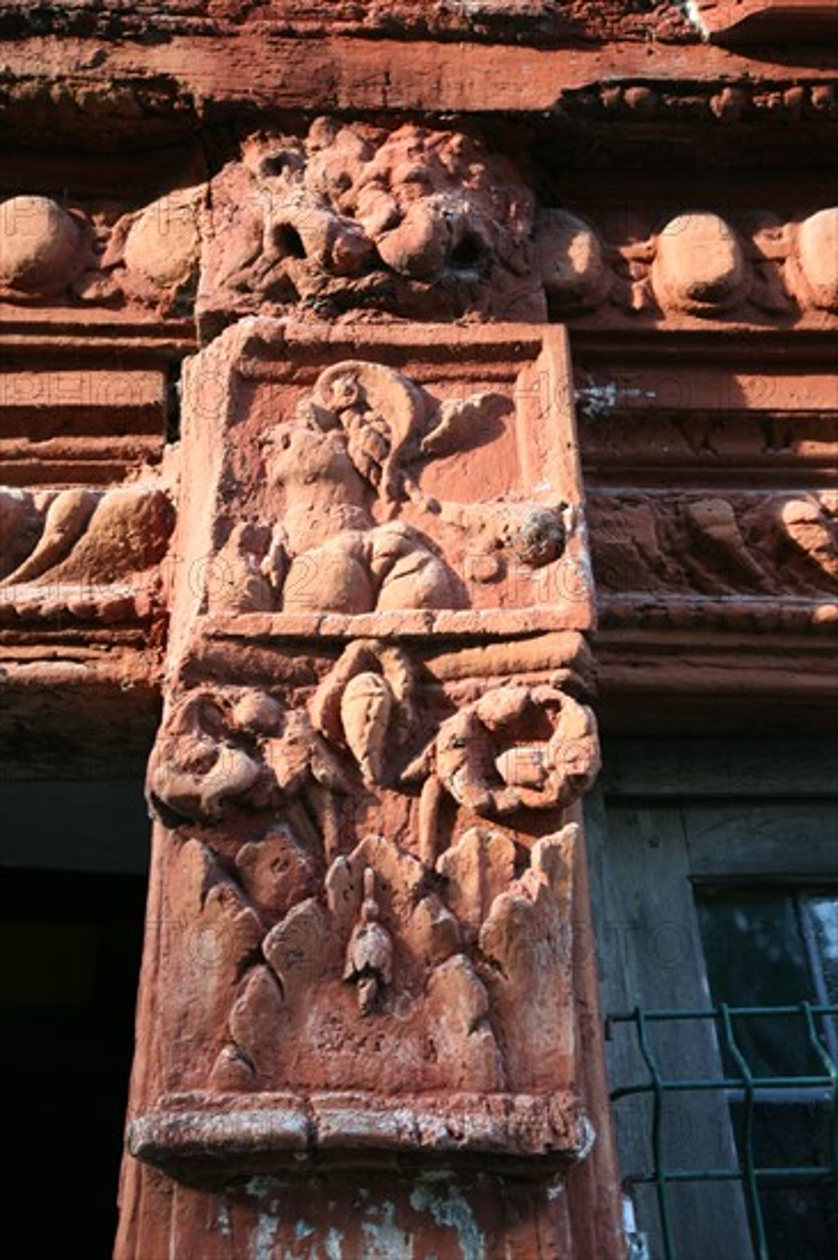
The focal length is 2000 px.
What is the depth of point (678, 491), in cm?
158.7
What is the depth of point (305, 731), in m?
1.309
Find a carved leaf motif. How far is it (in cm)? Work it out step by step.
Position in the image: (367, 722)
Endpoints: (365, 674), (369, 784)
Apparent size = sqrt((369 - 365)**2 + (784 - 674)**2) = 110 px
True size ~ 7.2 cm
Depth = focal length * true size / apparent size = 2000 * 7.2 / 110 = 130.9 cm
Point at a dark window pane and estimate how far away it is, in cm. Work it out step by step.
Position in the image: (761, 974)
Endpoints: (738, 892), (786, 1075)
Apparent size = sqrt((786 - 738)**2 + (1075 - 892)**2) = 189 px
True size ~ 14.5 cm
Depth = focal length * true size / apparent size = 2000 * 14.5 / 189 = 153.4 cm
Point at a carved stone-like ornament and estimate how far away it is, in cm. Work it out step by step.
Position in the image: (697, 264)
Endpoints: (697, 211), (699, 312)
Apparent size = sqrt((699 - 697)**2 + (312 - 211)**2) = 101 px
True size ~ 8.1 cm
Depth = focal length * true size / apparent size = 2000 * 8.1 / 101 = 160.4 cm
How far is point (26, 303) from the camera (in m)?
1.584
